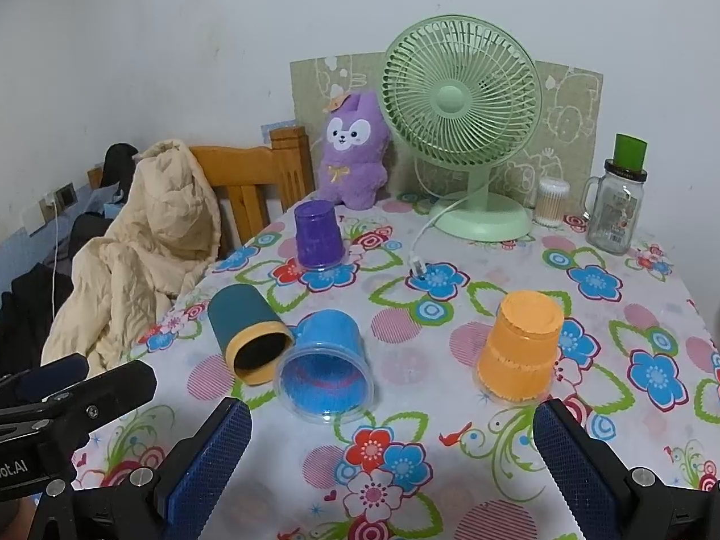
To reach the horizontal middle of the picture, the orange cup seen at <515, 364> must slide left.
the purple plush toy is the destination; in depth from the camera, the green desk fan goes farther
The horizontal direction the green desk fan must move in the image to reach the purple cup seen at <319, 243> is left.
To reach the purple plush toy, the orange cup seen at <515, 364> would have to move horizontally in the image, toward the left.
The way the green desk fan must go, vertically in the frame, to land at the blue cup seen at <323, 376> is down.
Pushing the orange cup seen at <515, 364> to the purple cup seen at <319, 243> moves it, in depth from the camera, farther
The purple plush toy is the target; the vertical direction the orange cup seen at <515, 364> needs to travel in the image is up.
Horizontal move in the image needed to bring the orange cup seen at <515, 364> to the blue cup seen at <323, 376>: left.
